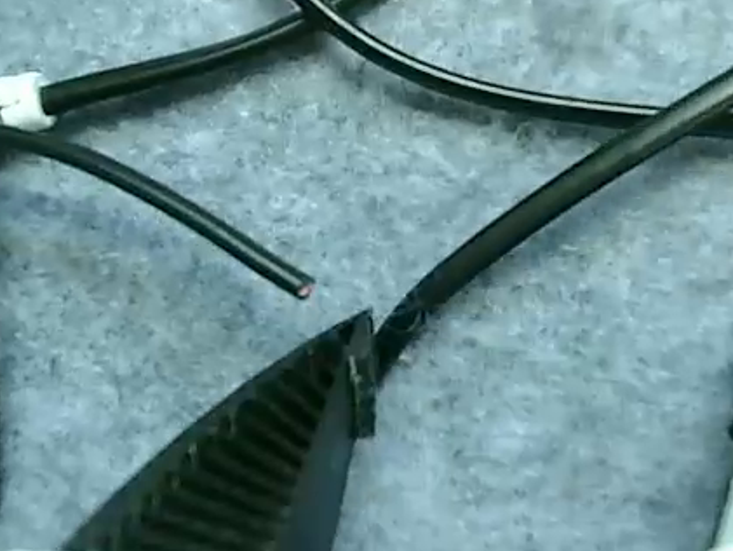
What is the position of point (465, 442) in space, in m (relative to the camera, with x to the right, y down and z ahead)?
(0.016, 0.026, 0.125)

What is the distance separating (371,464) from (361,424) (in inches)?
0.42

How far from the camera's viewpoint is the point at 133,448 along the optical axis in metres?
0.138

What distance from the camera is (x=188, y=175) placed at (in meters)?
0.133

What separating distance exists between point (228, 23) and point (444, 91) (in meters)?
0.039

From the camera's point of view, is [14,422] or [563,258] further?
[14,422]

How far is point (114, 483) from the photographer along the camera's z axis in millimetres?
139

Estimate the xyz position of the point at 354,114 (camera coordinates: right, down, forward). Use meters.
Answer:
(-0.002, -0.026, 0.126)

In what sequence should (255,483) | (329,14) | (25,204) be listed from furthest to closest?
1. (25,204)
2. (329,14)
3. (255,483)

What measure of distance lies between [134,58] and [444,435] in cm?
8.1

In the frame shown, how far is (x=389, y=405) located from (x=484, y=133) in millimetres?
46

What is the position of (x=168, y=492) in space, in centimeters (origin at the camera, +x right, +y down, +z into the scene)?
(-2.2, 2.4, 9.2)

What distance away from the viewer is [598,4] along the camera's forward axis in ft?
0.385

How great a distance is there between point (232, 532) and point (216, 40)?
0.261 ft

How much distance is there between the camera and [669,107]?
0.107 meters

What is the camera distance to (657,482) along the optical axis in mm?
120

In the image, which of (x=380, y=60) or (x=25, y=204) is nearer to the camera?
(x=380, y=60)

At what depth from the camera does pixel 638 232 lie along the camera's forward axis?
11.8cm

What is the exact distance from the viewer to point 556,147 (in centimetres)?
12.0

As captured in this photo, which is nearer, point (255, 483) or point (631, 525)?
point (255, 483)

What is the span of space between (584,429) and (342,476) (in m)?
0.038

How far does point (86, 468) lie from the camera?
140mm

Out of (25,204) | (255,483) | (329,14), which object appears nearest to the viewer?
(255,483)
